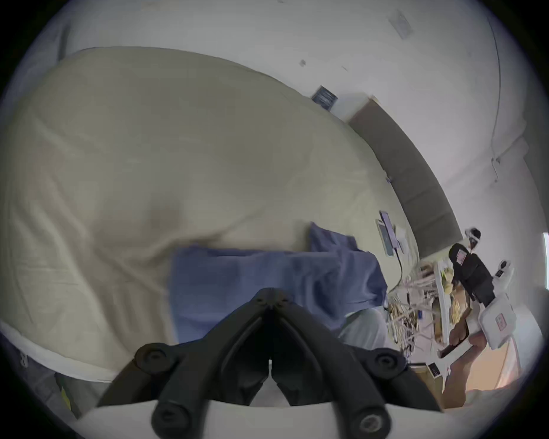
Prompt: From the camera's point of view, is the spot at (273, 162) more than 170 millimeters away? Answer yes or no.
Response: Yes

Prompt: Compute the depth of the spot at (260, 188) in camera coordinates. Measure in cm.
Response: The depth is 29.8 centimeters.

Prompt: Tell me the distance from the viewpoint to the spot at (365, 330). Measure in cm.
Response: Somewhere near 30.4 centimeters.

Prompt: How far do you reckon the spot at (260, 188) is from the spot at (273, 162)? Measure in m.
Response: About 0.093 meters apart.

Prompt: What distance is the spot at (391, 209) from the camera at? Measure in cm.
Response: The spot at (391, 209) sits about 69.7 centimeters away.

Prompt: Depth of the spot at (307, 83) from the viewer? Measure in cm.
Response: Somewhere near 87.8 centimeters.

